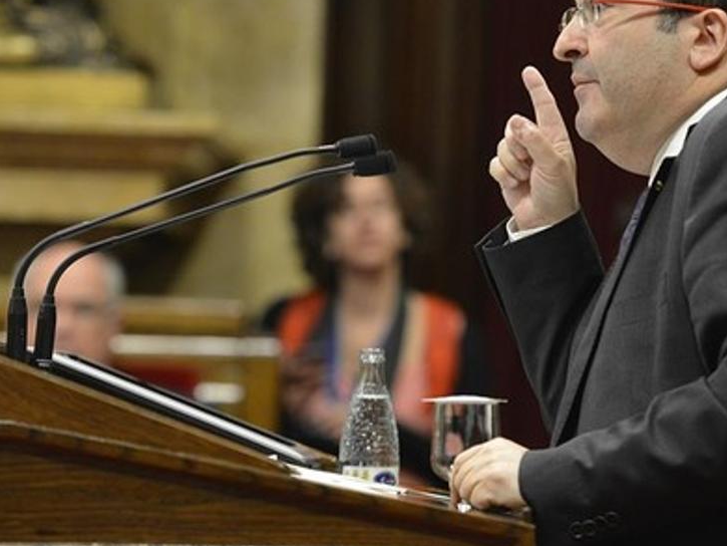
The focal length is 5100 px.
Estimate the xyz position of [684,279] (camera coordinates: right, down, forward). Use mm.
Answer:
(322, 7, 5126)

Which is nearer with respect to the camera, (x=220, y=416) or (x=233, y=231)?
(x=220, y=416)

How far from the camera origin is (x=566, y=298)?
19.4 ft

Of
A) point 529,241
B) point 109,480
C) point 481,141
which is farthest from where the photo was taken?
point 481,141

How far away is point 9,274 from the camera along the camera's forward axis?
13.9 metres

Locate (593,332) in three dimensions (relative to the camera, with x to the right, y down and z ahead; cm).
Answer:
(25, 6, 547)

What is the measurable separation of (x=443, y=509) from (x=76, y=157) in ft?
28.4

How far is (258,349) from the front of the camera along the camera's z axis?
1115 centimetres

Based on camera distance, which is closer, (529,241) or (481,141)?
(529,241)

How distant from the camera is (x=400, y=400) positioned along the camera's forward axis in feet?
35.8

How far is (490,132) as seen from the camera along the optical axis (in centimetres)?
1344

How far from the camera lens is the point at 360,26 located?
1397cm

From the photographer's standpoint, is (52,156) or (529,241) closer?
(529,241)

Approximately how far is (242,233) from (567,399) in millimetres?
8930

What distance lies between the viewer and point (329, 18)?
1403cm

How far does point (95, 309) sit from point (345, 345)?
0.92 m

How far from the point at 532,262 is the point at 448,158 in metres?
7.47

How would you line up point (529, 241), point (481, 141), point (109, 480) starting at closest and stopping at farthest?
point (109, 480) < point (529, 241) < point (481, 141)

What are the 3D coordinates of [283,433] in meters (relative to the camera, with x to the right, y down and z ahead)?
(-0.17, 0.34, 10.80)

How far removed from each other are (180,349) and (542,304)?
5790 mm

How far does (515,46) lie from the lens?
1326 centimetres

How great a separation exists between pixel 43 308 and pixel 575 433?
588 mm

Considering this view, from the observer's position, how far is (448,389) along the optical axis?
11046 mm
